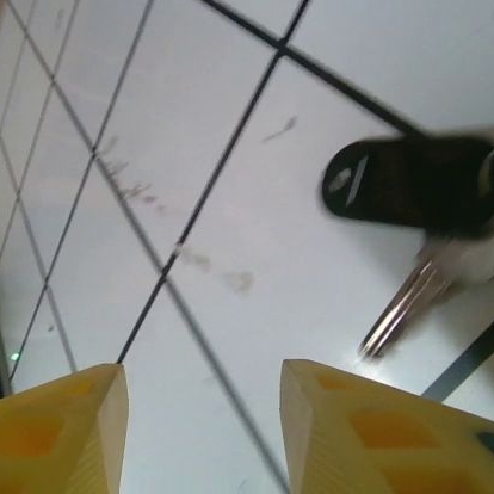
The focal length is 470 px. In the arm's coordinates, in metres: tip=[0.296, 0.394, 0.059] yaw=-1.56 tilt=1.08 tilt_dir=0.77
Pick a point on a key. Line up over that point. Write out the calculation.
Key: at (464, 264)
Spot straight below the gripper: (353, 369)
Gap right in the image ≈ 0.033 m
Gap up in the image ≈ 0.024 m
Image right, in the arm's axes = (cos(yaw), sin(yaw)) = (cos(-1.56), sin(-1.56)) = (0.011, -1.000)
Image up, in the arm's axes = (-sin(yaw), cos(yaw)) = (1.000, 0.011)
Move = gap right · image right + gap up · image up = 0.033 · (0.011, -1.000) + 0.024 · (1.000, 0.011) = (0.024, -0.033) m
Goal = tip + move = (0.296, 0.394) + (0.024, -0.033) = (0.320, 0.361) m
Distance to move = √(0.024² + (-0.033)²) = 0.041 m
Lined up before the move (within 0.02 m)? 0.041 ≥ 0.02, so no
